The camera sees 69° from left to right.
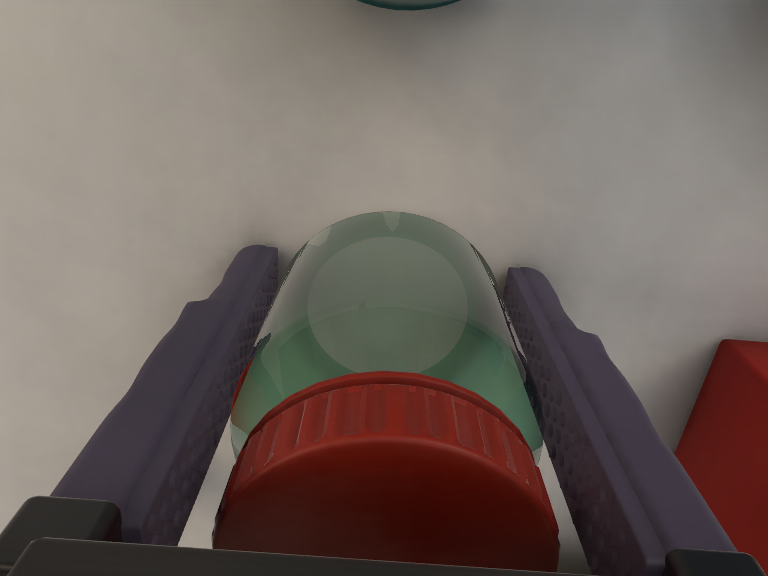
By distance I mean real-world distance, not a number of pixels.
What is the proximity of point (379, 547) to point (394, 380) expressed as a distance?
1.05 inches

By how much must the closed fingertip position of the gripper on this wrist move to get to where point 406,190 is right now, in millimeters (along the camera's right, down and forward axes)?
(4, -25, -13)

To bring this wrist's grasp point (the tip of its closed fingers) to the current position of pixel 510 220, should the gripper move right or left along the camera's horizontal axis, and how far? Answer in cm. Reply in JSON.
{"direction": "right", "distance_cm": 3.4}

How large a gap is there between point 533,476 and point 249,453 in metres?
0.05

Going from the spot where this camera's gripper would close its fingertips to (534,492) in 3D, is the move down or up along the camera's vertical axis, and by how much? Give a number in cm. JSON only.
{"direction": "down", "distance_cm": 3.3}

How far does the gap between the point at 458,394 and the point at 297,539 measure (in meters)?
0.04

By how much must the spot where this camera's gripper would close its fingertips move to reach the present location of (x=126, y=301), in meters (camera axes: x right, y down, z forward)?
(-0.082, 0.006, 0.004)

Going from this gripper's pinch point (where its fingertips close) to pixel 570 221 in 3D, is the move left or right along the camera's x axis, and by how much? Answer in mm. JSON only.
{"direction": "right", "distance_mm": 51}

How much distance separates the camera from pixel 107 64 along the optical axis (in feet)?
0.47

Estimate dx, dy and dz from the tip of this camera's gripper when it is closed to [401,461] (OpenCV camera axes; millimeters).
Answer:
(0, 27, -87)

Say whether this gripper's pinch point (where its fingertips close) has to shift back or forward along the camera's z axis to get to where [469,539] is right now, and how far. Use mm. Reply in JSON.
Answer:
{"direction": "back", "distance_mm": 80}

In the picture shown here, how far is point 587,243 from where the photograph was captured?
0.532ft

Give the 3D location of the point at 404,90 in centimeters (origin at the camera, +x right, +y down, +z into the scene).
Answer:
(0.5, -5.1, 14.4)

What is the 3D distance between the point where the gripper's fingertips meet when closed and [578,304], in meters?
0.06

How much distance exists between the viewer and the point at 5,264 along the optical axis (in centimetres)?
16.7

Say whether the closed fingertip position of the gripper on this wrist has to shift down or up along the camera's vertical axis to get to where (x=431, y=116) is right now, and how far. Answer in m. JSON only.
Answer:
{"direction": "up", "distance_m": 0.043}

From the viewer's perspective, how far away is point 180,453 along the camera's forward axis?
0.09m

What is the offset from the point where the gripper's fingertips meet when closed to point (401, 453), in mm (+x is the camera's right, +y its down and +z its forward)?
(0, 26, -88)

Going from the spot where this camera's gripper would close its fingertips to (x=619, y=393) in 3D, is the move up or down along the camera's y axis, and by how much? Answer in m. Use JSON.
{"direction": "down", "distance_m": 0.023}

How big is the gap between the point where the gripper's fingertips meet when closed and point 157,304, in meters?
0.07
